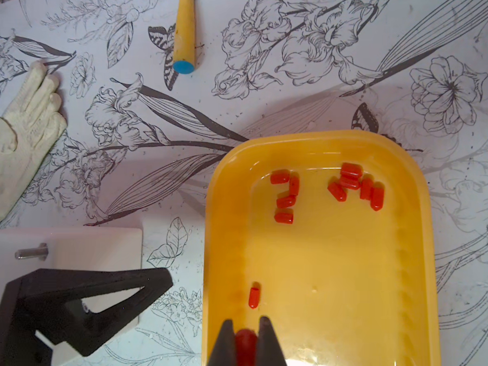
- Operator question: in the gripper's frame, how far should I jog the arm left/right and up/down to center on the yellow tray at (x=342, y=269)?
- 8.8 centimeters to the right; 9.3 centimeters down
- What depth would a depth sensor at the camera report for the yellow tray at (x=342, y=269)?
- 25.1 centimeters
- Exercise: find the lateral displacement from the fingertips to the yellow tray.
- 8.8 centimeters to the right
